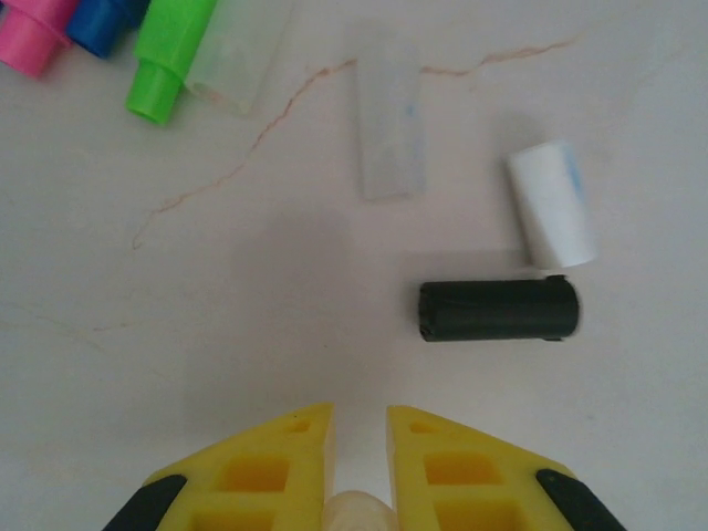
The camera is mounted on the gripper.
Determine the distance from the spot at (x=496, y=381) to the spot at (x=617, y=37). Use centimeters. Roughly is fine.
10 cm
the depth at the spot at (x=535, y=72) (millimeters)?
118 mm
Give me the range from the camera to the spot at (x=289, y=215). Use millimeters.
110 mm
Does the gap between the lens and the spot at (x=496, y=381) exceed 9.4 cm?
Yes
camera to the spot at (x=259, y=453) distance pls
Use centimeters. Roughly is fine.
7 cm
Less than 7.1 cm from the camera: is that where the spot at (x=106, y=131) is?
No
